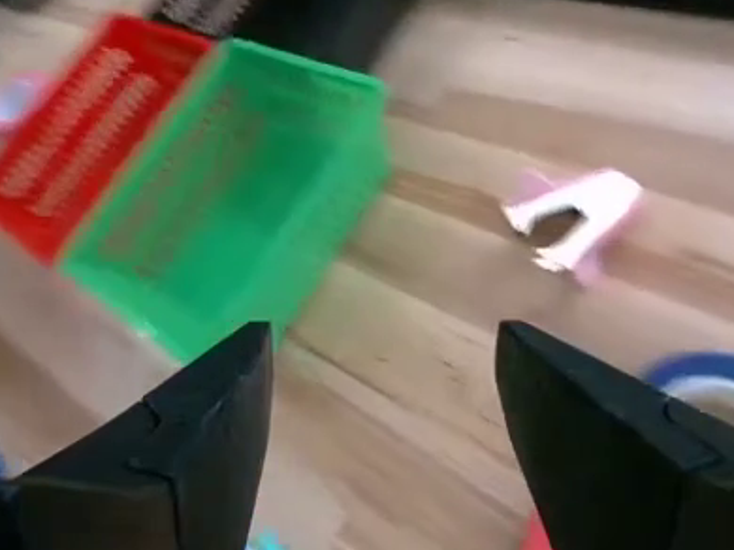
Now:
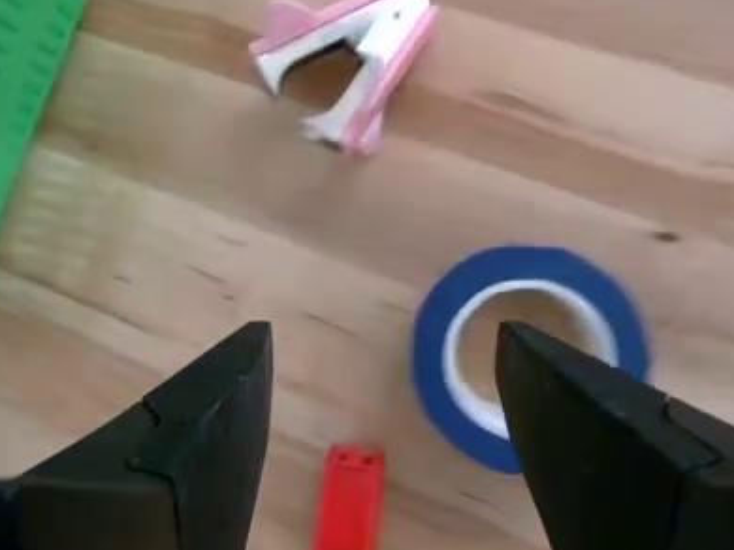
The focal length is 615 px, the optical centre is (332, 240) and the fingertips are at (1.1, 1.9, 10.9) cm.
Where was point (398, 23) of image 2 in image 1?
[613, 197]
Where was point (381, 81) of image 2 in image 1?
[600, 233]
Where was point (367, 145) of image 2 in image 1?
[586, 279]
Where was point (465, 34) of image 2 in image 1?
[668, 211]
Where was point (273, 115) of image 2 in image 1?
[511, 255]
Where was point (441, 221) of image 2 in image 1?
[646, 343]
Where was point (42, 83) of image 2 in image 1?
[351, 220]
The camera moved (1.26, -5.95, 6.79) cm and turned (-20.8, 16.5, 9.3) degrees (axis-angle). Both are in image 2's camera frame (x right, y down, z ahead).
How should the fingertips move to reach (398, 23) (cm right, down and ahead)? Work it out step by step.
Match in image 1: (613, 197)
Lens distortion: small
Without the rotation = (613, 197) rotated by (20.8, -16.5, -9.3) degrees = (407, -64)
Parallax in y = -64 - 23 = -87 px
Pixels from centre = -64 - 240 = -304 px
Depth = (focal length * move down - pixels from centre * move ahead) / parallax = (615 * (-5.95) - (-304) * 6.79) / (-87) = (-3659.25 - (-2064.16)) / (-87) = -1595.09 / (-87) = 18.3 cm
Right of the camera = (x - centre x) * depth / focal length = (398 - 332) * 18.3 / 615 = 2.0 cm
Down from the camera = (y - centre y) * depth / focal length = (23 - 240) * 18.3 / 615 = -6.5 cm
From the fingertips = (right, down, depth) - fingertips = (2.0, -6.5, 18.3) - (1.1, 1.9, 10.9) = (0.9, -8.4, 7.4) cm
Would closing now pinch that exact spot? no
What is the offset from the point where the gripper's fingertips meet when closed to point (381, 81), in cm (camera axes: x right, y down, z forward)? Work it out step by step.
Match in image 1: (600, 233)
Lens distortion: small
Without the rotation = (600, 233) rotated by (20.8, -16.5, -9.3) degrees = (397, -23)
Parallax in y = -23 - 81 = -104 px
Pixels from centre = -23 - 240 = -263 px
Depth = (focal length * move down - pixels from centre * move ahead) / parallax = (615 * (-5.95) - (-263) * 6.79) / (-104) = (-3659.25 - (-1785.77)) / (-104) = -1873.48 / (-104) = 18.0 cm
Right of the camera = (x - centre x) * depth / focal length = (381 - 332) * 18.0 / 615 = 1.4 cm
Down from the camera = (y - centre y) * depth / focal length = (81 - 240) * 18.0 / 615 = -4.7 cm
From the fingertips = (right, down, depth) - fingertips = (1.4, -4.7, 18.0) - (1.1, 1.9, 10.9) = (0.3, -6.6, 7.1) cm
Would closing now pinch that exact spot? no
